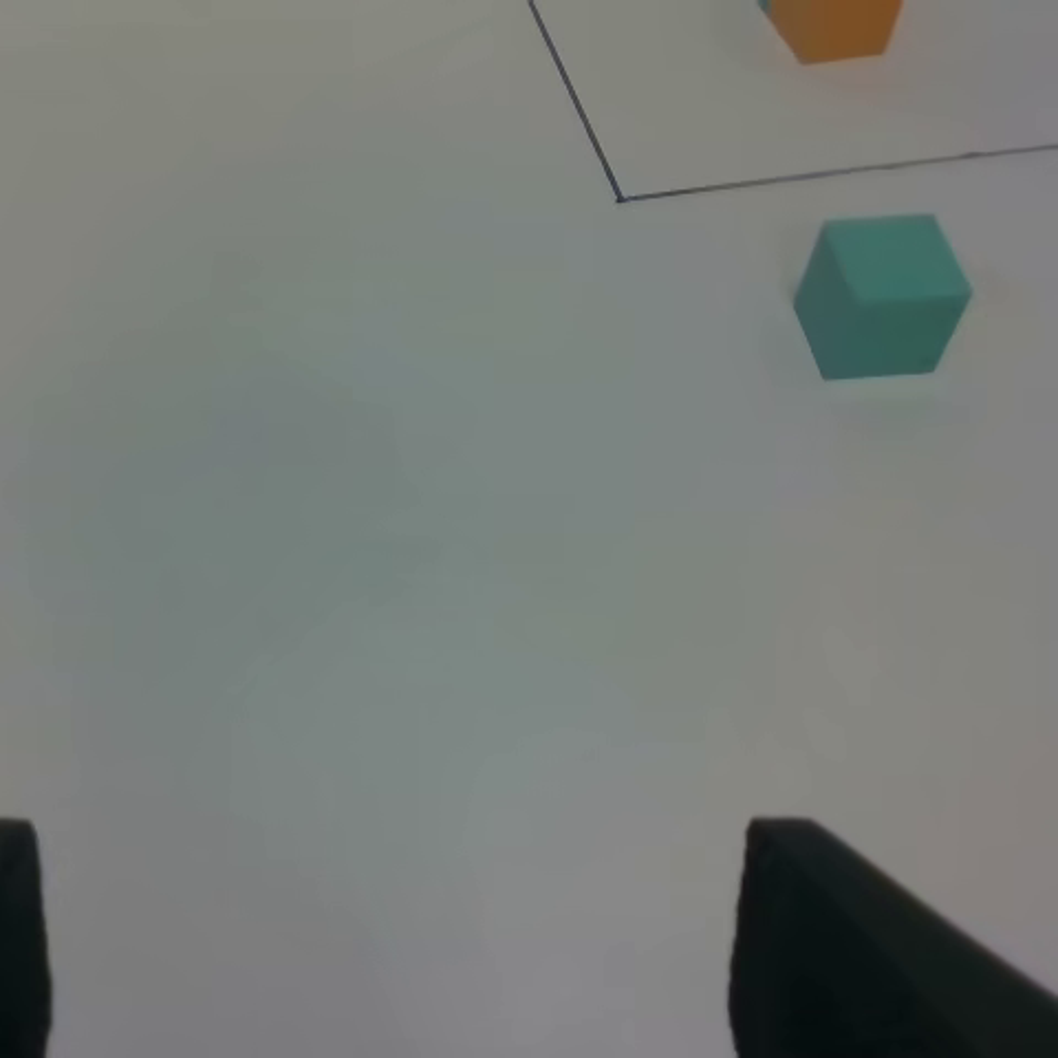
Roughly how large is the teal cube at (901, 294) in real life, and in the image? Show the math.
True span ≈ 6.1 cm
Edge pixels: (796, 302), (969, 290)
Apparent span = √((969 - 796)² + (302 - 290)²) = 173 px
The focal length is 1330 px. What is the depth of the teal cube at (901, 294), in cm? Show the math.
Distance from the camera = focal length · true span / apparent span = 1330 · 6.1 / 173 = 46.9 cm
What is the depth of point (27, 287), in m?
0.502
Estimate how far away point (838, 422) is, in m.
0.469
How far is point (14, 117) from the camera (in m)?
0.563
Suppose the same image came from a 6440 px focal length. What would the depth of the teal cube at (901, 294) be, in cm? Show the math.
Distance from the camera = focal length · true span / apparent span = 6440 · 6.1 / 173 = 227.1 cm
